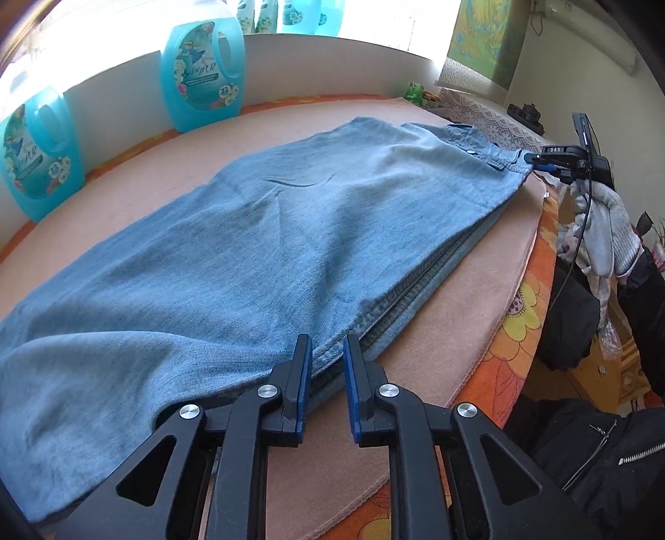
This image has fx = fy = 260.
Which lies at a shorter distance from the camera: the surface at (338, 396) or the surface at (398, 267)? The surface at (338, 396)
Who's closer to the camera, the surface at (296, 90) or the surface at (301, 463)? The surface at (301, 463)
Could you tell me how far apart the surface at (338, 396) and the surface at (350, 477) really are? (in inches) About 1.8 inches
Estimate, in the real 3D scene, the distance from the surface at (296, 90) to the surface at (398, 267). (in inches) About 25.1 inches
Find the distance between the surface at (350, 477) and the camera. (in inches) About 4.0 inches
